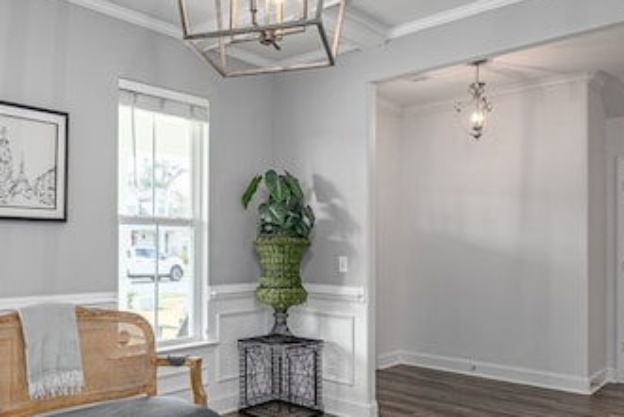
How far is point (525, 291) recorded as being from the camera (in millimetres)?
6075

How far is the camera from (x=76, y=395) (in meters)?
3.06

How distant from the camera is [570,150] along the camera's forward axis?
585 cm

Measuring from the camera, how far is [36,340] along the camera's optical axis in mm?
2954

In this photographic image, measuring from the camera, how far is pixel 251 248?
485cm

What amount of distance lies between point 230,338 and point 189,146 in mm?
1541

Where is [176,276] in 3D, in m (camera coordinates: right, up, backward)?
(-1.01, -0.50, -4.27)

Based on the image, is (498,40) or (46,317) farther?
(498,40)

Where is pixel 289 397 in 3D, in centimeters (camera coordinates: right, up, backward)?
(-20, -156, -483)

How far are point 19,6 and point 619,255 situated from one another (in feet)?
19.2

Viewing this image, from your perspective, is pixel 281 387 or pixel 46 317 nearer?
pixel 46 317

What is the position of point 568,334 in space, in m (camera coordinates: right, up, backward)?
(2.31, -1.17, -5.79)

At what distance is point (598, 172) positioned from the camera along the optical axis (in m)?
6.11

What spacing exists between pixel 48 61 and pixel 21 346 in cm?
170

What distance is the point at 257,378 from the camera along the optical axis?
474cm

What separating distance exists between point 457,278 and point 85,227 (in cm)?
417

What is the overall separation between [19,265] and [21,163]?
59 cm

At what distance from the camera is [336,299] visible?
15.6 ft

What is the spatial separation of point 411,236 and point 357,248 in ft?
7.68

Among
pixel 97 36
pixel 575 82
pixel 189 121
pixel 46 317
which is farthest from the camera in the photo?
pixel 575 82

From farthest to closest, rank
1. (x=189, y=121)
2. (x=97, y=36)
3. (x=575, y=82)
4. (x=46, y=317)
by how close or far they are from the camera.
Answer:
(x=575, y=82)
(x=189, y=121)
(x=97, y=36)
(x=46, y=317)

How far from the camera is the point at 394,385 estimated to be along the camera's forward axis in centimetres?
570

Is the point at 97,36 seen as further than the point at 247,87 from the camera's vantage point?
No
